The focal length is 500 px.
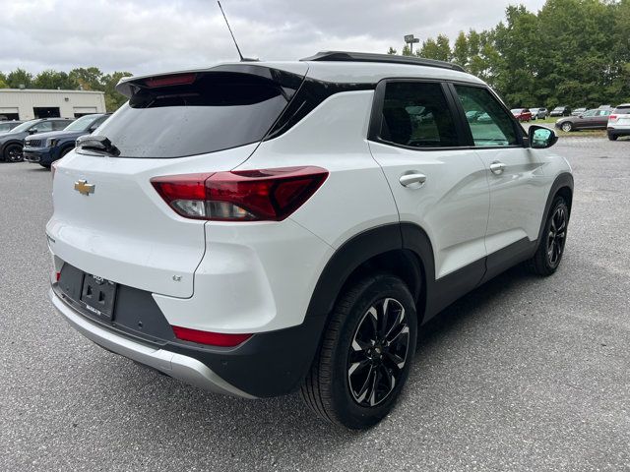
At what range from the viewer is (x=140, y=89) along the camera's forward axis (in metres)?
2.50

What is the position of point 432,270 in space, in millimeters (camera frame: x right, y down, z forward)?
(646, 192, 2721)

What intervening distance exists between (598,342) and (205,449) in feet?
8.45

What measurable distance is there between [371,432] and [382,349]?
41 centimetres

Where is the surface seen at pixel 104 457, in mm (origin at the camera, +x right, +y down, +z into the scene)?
(-964, 1018, 2273)

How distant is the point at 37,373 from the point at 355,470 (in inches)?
81.7

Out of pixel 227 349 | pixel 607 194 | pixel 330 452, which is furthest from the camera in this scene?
pixel 607 194

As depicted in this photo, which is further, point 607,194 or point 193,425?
point 607,194

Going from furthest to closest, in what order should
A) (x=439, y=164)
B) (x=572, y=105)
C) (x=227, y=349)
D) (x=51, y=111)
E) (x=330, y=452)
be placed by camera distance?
(x=572, y=105) > (x=51, y=111) > (x=439, y=164) > (x=330, y=452) > (x=227, y=349)

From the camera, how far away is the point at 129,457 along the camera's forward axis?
2.28 meters

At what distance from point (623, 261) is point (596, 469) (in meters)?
3.56

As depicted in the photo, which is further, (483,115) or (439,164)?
(483,115)

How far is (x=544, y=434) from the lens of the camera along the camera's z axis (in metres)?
2.36

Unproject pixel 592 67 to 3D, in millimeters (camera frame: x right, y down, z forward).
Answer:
(37761, -23006, 67562)

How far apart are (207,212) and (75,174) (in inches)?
36.5

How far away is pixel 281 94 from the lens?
2049 mm

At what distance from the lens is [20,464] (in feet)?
7.32

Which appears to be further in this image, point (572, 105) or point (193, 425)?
point (572, 105)

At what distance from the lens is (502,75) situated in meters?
77.8

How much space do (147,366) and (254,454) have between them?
0.66 m

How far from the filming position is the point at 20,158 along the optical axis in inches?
765

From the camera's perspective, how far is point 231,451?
2.31 metres

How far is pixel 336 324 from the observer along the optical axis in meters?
2.13
